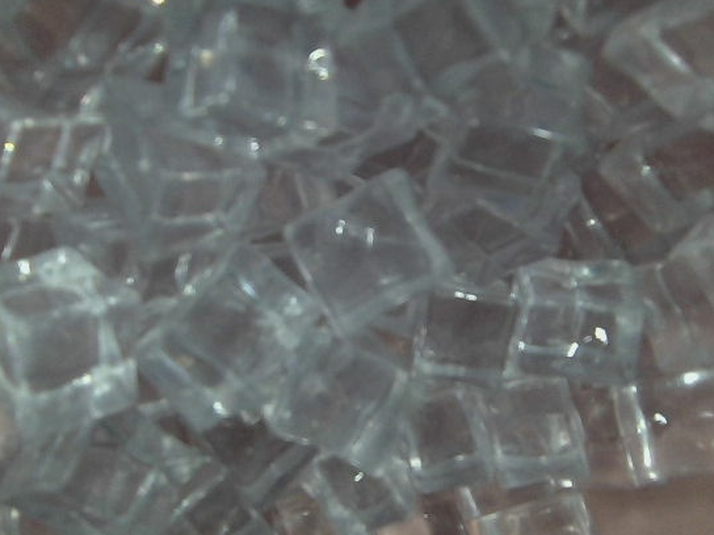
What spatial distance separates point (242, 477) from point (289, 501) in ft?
0.052

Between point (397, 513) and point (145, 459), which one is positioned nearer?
point (145, 459)

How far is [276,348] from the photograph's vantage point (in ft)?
0.417

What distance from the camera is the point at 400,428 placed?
144mm

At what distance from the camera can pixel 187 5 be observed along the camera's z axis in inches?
4.61

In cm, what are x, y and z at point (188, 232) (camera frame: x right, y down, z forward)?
(-3.6, -0.7, 12.8)

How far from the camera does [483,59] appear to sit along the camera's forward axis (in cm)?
11.8

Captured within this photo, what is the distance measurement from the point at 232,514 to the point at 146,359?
4.1cm

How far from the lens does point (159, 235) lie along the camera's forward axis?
12.7cm

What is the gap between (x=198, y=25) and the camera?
11.8 centimetres

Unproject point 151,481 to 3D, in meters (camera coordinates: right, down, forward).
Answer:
(-0.043, 0.045, 0.126)

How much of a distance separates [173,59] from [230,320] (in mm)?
54

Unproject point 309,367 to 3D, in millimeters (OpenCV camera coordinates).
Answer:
(-10, 22, 130)

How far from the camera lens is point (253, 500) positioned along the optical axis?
0.440 feet

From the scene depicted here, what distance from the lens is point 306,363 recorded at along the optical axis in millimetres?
129

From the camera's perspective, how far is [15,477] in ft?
0.398

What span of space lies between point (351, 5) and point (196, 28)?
1.20 inches

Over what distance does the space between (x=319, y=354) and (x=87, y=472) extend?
5.3 cm

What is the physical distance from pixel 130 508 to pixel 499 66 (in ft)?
0.383
